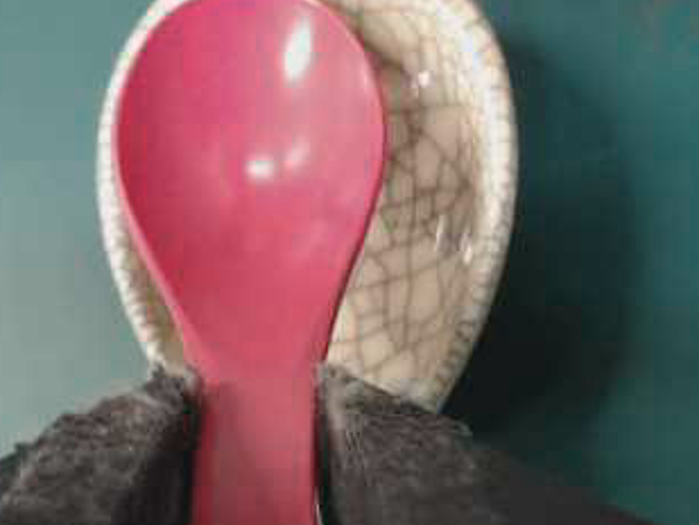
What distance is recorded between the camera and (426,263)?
0.721 ft

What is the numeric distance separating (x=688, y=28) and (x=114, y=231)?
0.322ft

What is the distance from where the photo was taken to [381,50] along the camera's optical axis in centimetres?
22.5

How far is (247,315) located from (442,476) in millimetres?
57

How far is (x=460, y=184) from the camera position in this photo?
217mm

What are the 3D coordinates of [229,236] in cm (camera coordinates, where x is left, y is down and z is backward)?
(1.5, -0.3, -18.3)

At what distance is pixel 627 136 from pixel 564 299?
2.9 centimetres

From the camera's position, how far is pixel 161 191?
0.19 metres

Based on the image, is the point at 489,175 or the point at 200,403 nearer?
the point at 200,403

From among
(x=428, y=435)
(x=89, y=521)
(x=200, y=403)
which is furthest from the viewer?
(x=200, y=403)

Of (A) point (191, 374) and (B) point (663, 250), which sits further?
(B) point (663, 250)

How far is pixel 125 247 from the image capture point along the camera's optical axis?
22.0 cm

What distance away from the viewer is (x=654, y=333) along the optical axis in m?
0.23

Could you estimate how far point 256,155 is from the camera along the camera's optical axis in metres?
0.19

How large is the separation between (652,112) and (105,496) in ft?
0.49

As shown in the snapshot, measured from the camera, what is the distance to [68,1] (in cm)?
27.1

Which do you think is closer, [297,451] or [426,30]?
[297,451]

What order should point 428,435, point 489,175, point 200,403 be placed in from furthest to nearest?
point 489,175, point 200,403, point 428,435

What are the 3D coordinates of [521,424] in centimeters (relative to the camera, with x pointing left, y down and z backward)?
(-2.6, 2.5, -22.6)

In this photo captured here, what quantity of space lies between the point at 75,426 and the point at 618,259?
12.1 cm

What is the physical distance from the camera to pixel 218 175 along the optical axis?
19.1cm

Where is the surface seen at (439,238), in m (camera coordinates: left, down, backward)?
(-0.013, -0.003, -0.219)

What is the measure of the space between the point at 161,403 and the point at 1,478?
2.9 cm
